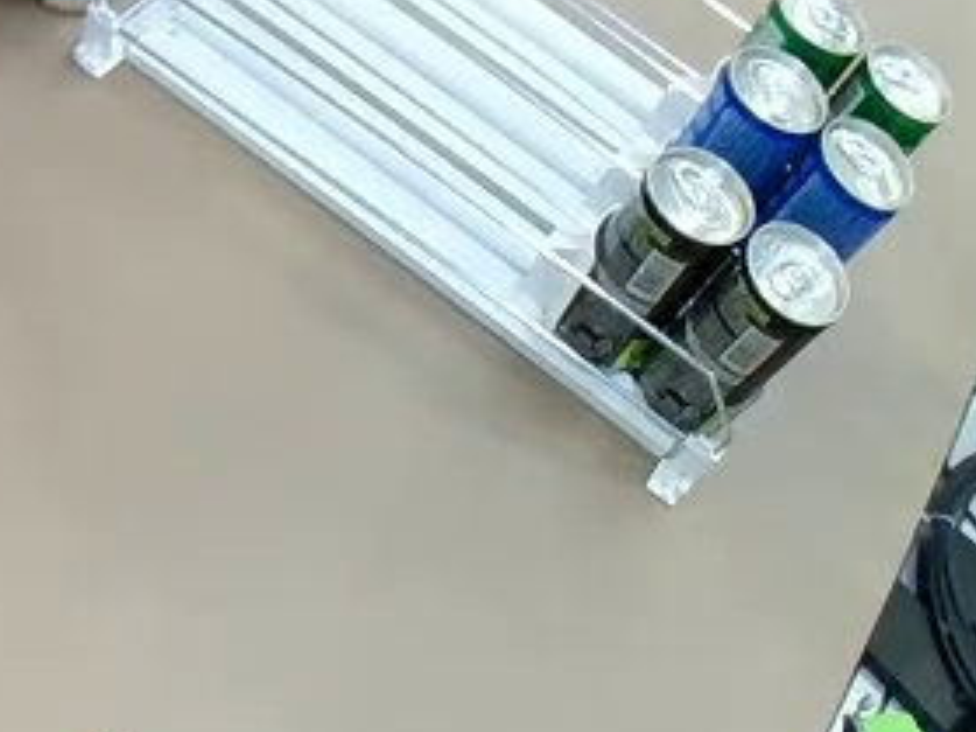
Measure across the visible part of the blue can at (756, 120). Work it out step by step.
Physical size ≈ 5.3 cm
Endpoints: (710, 88), (804, 155)
Apparent size = sqrt((804 - 710)^2 + (155 - 88)^2) = 115 px
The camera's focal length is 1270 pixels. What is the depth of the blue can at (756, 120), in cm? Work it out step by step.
Depth = focal length * physical size / apparent size = 1270 * 5.3 / 115 = 58.5 cm
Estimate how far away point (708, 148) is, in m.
0.57
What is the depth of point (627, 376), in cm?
61.9
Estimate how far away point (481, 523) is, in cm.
57.3
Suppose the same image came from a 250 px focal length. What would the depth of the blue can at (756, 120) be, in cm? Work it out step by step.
Depth = focal length * physical size / apparent size = 250 * 5.3 / 115 = 11.5 cm
